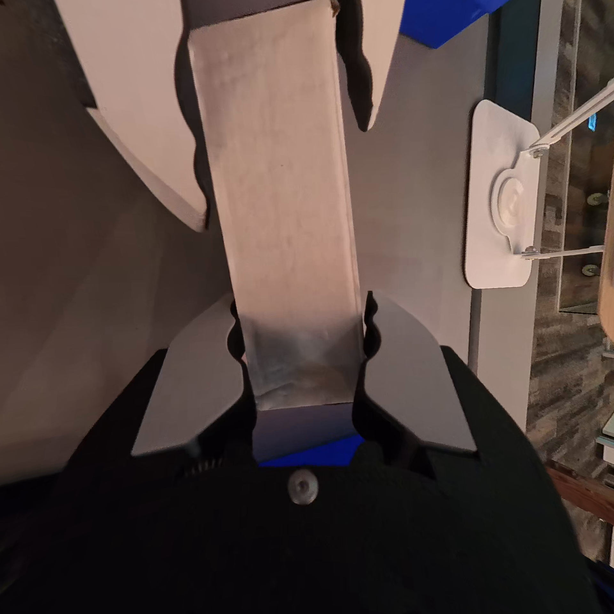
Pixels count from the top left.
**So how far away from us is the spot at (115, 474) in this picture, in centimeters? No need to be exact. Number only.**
6

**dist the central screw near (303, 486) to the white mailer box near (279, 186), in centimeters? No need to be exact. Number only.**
10

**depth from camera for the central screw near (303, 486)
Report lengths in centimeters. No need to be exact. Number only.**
5

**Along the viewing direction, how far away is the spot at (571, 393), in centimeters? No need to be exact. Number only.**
239

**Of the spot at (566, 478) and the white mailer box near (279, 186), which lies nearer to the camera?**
white mailer box near (279, 186)

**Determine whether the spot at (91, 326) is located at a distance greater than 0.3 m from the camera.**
no

